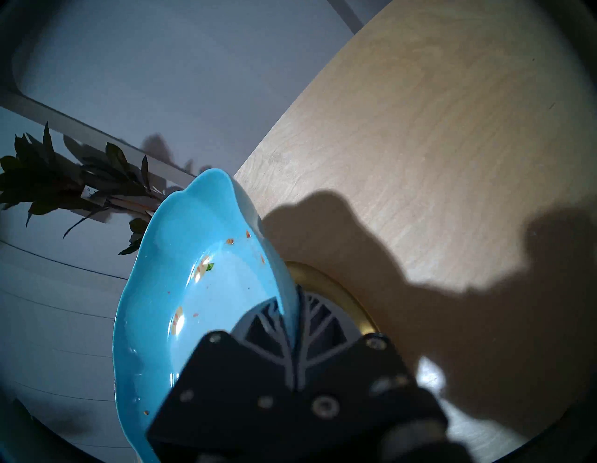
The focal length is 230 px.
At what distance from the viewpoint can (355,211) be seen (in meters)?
0.191

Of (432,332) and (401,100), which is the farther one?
(401,100)

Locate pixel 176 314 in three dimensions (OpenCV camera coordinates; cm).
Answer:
(-10.8, 7.7, 19.7)

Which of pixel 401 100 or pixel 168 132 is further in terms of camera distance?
pixel 168 132

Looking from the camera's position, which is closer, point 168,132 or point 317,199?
point 317,199

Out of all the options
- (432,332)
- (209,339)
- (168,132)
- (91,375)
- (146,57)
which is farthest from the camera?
(91,375)

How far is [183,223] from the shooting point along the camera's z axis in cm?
18.5

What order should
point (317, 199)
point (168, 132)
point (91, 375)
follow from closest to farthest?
point (317, 199) < point (168, 132) < point (91, 375)

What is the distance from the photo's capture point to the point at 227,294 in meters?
0.168

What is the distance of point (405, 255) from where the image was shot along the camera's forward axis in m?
0.152

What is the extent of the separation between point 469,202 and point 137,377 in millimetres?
292

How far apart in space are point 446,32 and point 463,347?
269 millimetres

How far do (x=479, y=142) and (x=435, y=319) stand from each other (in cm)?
12.2

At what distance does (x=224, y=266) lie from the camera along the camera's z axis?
17.8 cm

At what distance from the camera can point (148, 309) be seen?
0.632 ft

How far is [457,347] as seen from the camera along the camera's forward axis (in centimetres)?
11.5

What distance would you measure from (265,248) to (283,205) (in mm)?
156

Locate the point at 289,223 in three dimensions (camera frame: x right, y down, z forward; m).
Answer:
(-0.006, -0.007, 0.244)

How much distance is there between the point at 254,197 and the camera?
30.9 cm

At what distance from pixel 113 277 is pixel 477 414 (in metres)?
2.546

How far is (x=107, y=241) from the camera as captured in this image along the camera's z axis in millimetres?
1626

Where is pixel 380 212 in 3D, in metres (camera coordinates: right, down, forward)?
(0.067, -0.014, 0.175)
